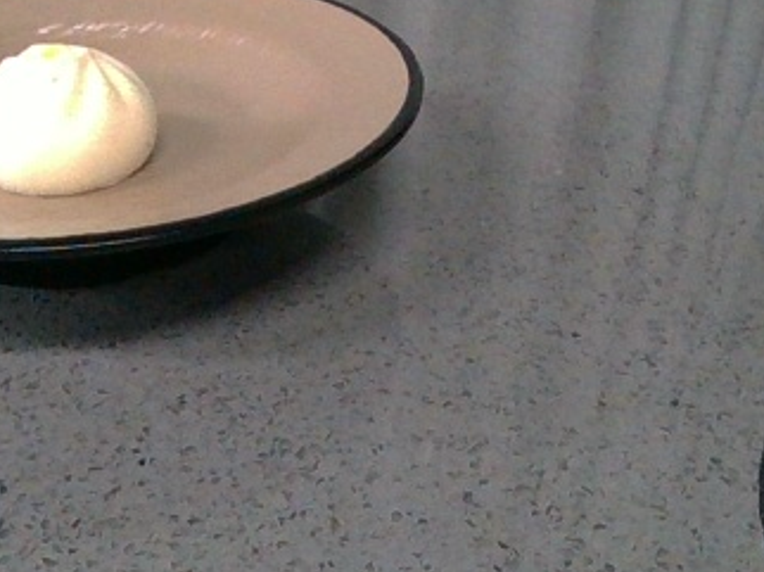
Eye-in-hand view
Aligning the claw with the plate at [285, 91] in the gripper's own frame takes 0.6 cm to the left and 5.3 cm down.
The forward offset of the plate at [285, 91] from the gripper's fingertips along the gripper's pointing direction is 24.7 cm.
